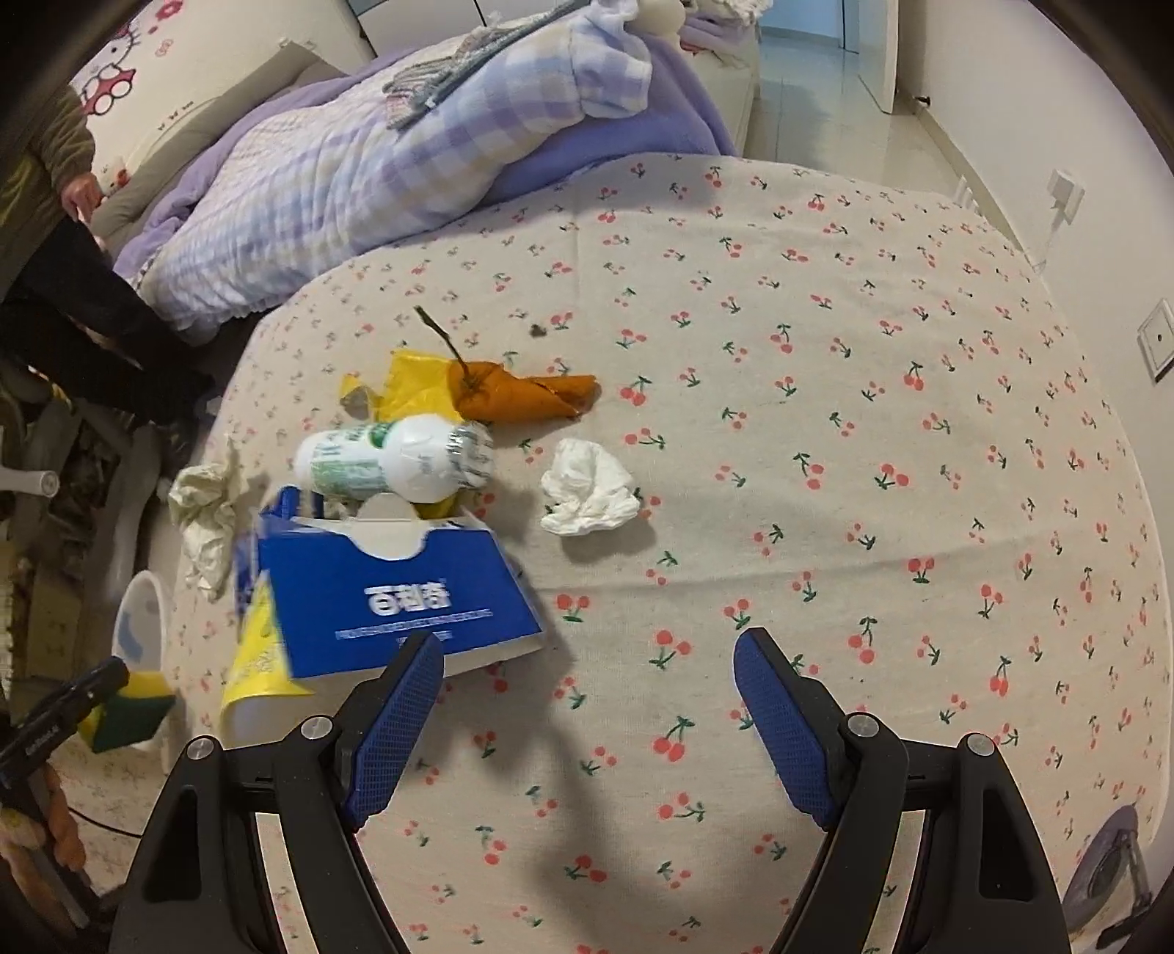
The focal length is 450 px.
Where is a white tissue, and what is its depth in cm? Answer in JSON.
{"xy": [587, 487], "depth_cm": 17.9}
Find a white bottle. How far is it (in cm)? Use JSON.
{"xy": [396, 458], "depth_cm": 16.7}
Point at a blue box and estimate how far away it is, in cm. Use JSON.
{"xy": [396, 587], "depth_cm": 13.1}
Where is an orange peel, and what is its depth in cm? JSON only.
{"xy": [529, 392], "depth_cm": 20.0}
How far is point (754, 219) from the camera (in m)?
0.24
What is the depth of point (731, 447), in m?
0.19
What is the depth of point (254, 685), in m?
0.11
